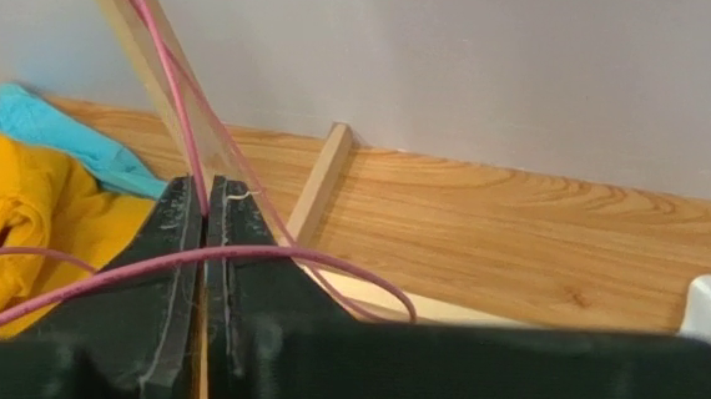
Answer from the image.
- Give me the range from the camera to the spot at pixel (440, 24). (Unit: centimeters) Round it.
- Its depth is about 50 cm.
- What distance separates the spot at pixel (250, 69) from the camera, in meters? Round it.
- 0.60 m from the camera.
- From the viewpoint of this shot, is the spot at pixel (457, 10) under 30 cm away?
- no
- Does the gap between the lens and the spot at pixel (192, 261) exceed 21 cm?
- no
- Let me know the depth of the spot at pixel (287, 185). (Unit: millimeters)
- Somewhere near 627 mm.
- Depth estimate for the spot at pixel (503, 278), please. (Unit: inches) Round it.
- Depth: 22 in.
